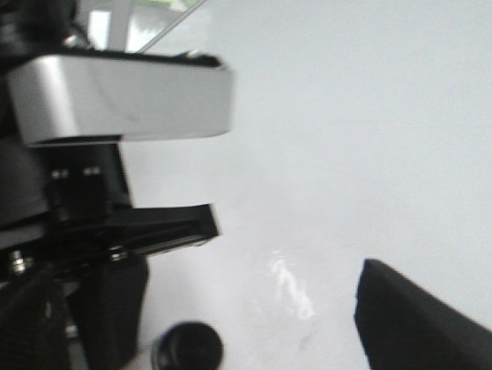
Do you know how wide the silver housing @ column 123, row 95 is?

2.5 centimeters

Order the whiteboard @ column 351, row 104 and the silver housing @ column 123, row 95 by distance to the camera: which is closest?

the silver housing

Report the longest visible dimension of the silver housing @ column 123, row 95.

6.9 centimeters

